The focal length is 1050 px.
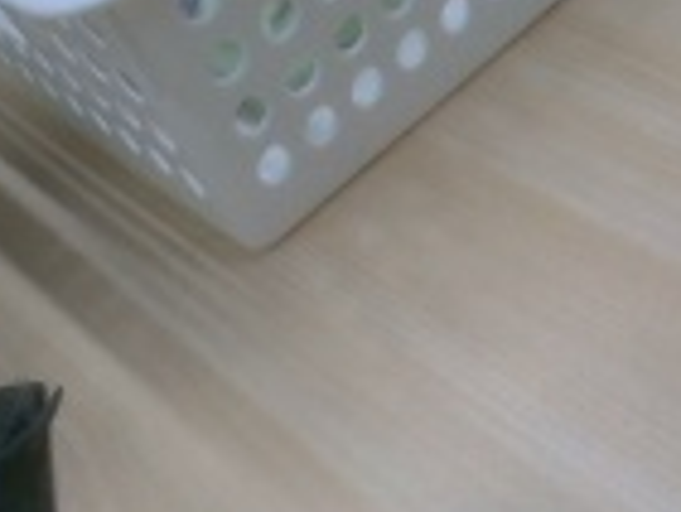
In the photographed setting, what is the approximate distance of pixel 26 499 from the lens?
8.4 cm

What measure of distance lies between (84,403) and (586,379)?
118 mm

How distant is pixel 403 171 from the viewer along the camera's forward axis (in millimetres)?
266

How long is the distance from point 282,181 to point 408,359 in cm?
5.4

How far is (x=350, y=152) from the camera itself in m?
0.261

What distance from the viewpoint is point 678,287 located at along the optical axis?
218mm

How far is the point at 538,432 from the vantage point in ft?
0.675

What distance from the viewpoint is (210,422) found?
0.765ft

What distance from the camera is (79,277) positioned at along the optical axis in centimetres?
27.9

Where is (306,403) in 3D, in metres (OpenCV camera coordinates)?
(-0.007, 0.033, 0.228)

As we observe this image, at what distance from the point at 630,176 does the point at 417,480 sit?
0.088m

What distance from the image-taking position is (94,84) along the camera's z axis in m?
0.256

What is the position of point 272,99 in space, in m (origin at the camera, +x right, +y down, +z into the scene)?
(-0.015, -0.034, 0.237)

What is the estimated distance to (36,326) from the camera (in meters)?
0.272

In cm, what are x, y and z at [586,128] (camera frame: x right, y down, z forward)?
(5.9, -3.0, 25.7)
